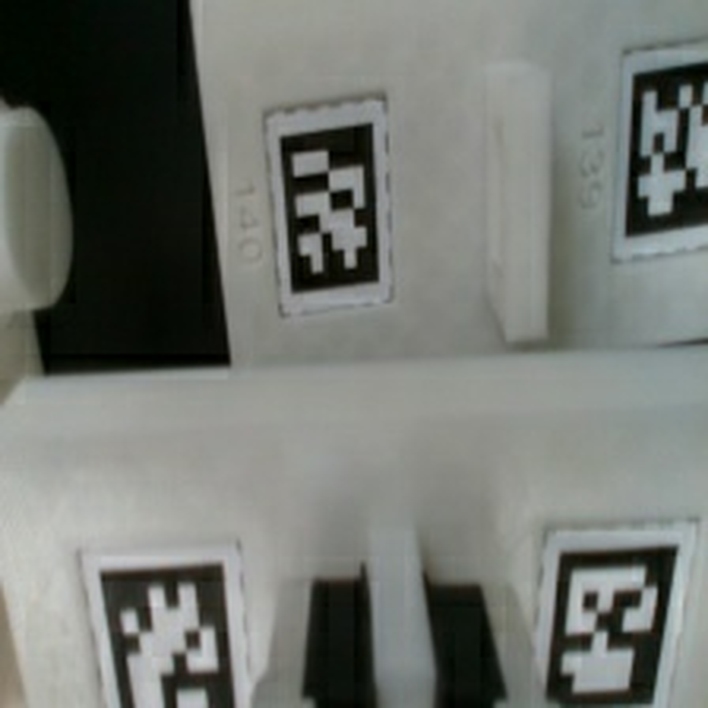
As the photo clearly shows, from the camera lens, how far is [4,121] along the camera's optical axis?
8.4 centimetres

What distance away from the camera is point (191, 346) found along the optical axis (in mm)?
127

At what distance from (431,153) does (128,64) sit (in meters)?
0.069

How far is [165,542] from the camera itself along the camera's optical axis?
75mm

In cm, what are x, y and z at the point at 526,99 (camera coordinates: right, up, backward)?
(2.9, 2.5, -8.8)

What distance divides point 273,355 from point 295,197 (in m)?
0.021

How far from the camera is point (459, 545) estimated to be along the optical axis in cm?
7.6

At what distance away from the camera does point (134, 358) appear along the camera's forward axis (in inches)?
5.03

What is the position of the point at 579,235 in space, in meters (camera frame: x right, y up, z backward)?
(0.048, 0.014, -0.108)

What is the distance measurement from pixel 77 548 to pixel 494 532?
6.2cm

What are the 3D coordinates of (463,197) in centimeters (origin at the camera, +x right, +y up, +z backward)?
(2.2, 1.8, -10.7)

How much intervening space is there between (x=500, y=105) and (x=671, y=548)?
0.051 meters

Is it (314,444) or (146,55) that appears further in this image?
(146,55)

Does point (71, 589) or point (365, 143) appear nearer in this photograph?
point (71, 589)

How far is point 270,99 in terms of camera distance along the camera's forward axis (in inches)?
4.08

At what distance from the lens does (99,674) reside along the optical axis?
0.262 ft

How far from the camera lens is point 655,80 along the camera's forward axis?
0.102 metres

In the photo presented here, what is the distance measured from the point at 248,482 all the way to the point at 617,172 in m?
0.084

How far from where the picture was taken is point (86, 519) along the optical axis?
2.91 inches

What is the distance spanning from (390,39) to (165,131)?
5.4cm
